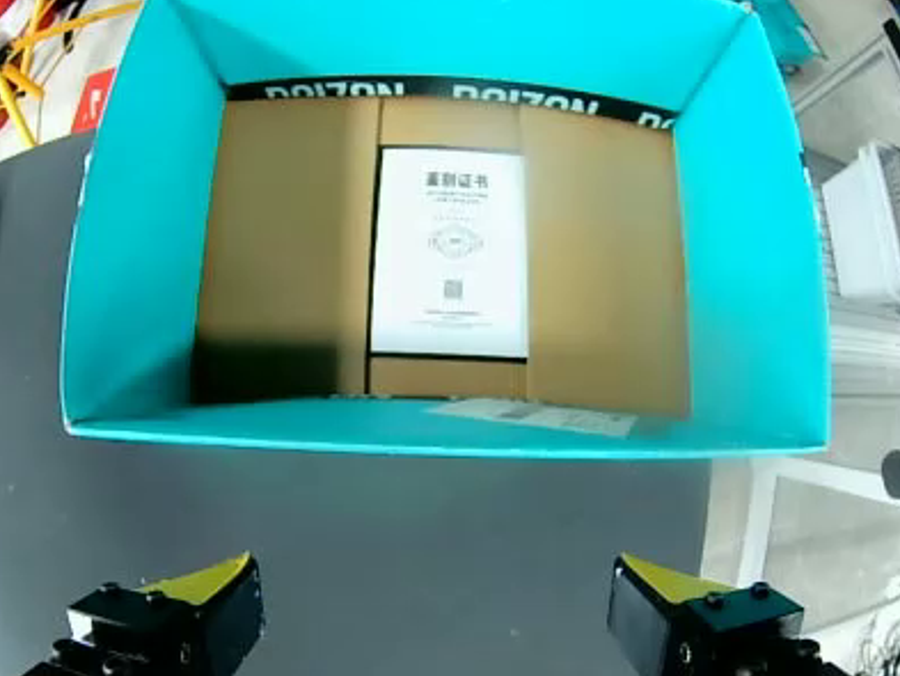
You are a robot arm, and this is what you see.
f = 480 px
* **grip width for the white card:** 11.2 centimeters
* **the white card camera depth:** 34.6 centimeters
